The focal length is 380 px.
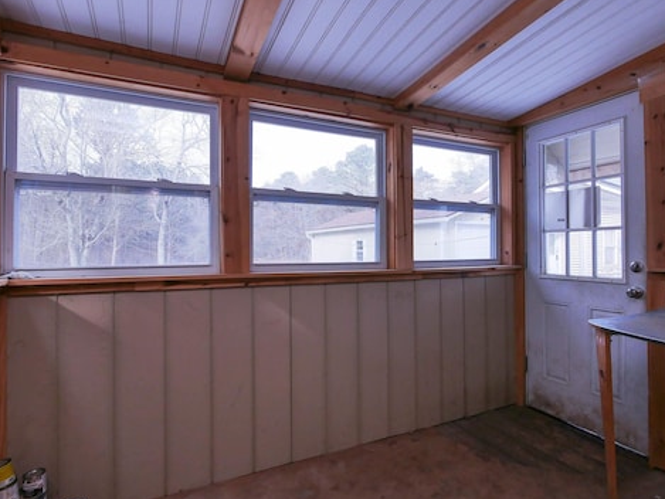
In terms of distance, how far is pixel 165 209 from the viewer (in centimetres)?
204

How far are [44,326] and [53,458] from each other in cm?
61

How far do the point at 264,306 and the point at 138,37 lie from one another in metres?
1.49

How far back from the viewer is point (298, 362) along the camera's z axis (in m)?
2.22

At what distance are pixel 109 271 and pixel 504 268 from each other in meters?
2.62

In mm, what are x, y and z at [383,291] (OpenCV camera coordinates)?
(337, 276, 2465)

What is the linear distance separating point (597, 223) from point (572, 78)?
3.12 feet

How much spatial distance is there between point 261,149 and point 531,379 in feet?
8.57

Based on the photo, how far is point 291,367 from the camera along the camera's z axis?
220 centimetres

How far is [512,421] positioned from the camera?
266 cm

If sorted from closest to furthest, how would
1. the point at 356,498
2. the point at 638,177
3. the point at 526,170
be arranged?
the point at 356,498 → the point at 638,177 → the point at 526,170

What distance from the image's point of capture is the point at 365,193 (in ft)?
8.32

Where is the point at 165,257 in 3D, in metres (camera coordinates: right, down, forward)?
(-0.89, 0.04, 2.03)

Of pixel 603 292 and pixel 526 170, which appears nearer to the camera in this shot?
pixel 603 292

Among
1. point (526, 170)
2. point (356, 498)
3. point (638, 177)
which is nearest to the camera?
point (356, 498)

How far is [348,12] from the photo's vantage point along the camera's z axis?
1.71 m

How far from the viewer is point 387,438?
2.44 meters

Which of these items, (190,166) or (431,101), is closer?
(190,166)

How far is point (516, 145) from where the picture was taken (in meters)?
2.98

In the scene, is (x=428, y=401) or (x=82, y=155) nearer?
(x=82, y=155)

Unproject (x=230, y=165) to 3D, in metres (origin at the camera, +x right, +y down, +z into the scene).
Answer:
(-0.56, -0.46, 2.08)

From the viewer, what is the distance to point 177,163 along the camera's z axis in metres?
2.06

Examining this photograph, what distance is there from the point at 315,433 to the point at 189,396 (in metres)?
0.78
